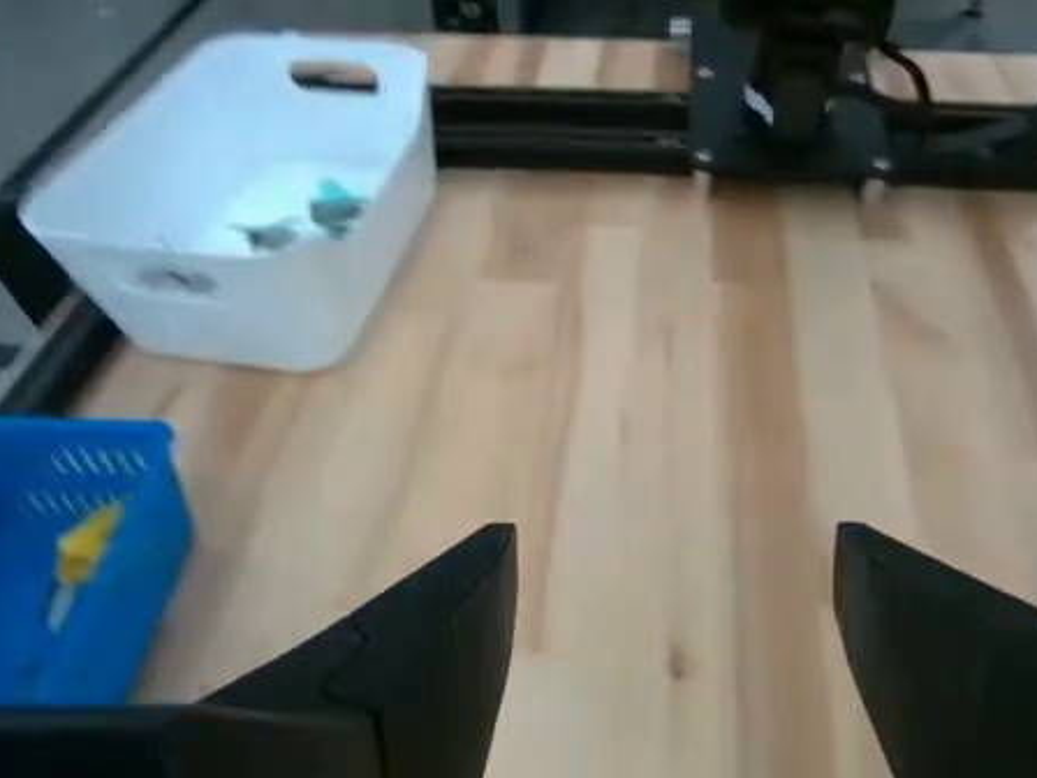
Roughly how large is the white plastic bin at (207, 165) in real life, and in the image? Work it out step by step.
Real span ≈ 21.7 cm
Edges: (123, 332), (424, 64)
Span in the image = √((424 - 123)² + (332 - 64)²) = 403 px
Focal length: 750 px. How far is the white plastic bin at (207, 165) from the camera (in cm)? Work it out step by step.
Depth = focal length × real span / span in the image = 750 × 21.7 / 403 = 40.4 cm
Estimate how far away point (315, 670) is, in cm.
6.3
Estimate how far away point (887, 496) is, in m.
0.330
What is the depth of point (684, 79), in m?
0.560
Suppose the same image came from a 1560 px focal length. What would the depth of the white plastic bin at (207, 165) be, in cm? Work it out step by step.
Depth = focal length × real span / span in the image = 1560 × 21.7 / 403 = 84.0 cm
